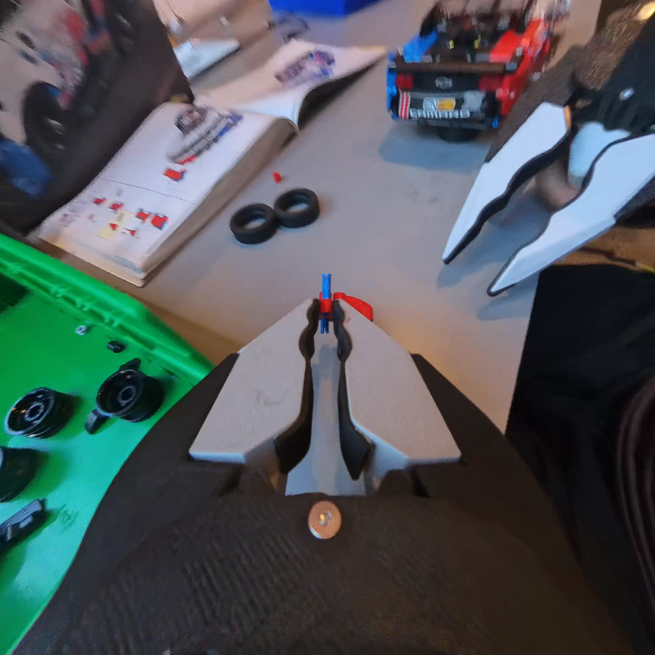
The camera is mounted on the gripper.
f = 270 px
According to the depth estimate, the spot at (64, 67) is 29.8 cm from the camera.
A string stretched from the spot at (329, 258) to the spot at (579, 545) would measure 27.5 cm.
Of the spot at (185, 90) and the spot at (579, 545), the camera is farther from the spot at (185, 90).
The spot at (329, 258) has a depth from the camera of 23.3 cm.
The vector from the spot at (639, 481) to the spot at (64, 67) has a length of 61.3 cm.
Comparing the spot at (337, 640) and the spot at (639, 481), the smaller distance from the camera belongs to the spot at (337, 640).
